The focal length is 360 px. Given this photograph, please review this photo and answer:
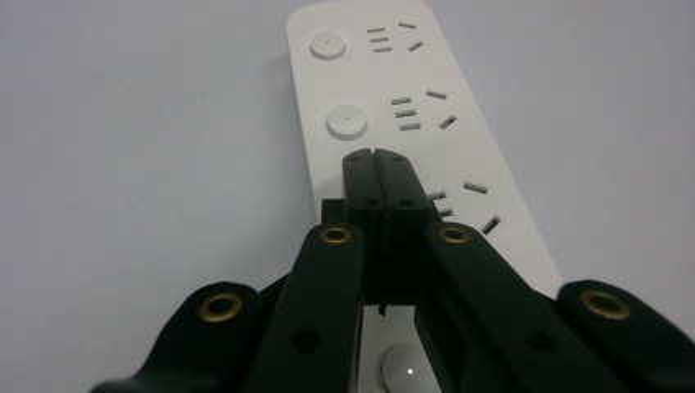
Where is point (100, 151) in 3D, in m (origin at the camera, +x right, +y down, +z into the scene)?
(-0.115, -0.021, 0.165)

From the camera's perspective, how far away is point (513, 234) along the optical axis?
4.45 inches

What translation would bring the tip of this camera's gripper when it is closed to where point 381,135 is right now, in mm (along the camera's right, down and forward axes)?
(8, -18, 24)

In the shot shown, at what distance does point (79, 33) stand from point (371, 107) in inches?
7.45

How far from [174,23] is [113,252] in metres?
0.143

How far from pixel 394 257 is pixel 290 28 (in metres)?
0.123

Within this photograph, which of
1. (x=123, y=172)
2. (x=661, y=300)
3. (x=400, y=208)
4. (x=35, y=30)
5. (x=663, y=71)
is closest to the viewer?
(x=400, y=208)

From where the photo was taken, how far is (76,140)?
16.9 cm

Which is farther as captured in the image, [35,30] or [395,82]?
[35,30]

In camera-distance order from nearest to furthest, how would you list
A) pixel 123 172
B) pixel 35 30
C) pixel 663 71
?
pixel 123 172
pixel 663 71
pixel 35 30

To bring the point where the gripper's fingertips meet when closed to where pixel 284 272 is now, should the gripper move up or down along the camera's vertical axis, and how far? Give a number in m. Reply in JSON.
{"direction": "down", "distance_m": 0.034}

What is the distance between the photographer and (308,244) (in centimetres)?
7.3

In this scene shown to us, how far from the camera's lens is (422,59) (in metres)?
0.148

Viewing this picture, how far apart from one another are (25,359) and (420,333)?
5.42 inches

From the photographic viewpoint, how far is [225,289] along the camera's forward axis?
64mm

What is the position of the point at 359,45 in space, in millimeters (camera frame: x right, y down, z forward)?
(5, -65, 153)

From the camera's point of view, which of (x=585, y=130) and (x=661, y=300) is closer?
(x=661, y=300)

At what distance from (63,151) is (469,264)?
188 mm

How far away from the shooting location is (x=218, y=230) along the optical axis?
145 mm

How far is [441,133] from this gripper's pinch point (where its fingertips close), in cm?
4.3

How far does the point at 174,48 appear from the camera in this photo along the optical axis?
19.9cm

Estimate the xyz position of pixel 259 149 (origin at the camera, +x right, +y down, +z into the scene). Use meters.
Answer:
(-0.040, -0.022, 0.164)

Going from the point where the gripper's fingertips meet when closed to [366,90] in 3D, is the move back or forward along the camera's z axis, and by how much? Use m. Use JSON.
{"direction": "forward", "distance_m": 0.034}

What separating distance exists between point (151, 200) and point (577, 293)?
0.154 metres

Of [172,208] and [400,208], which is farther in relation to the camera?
[172,208]

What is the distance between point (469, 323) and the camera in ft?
0.190

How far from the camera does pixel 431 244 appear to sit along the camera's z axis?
7.4 centimetres
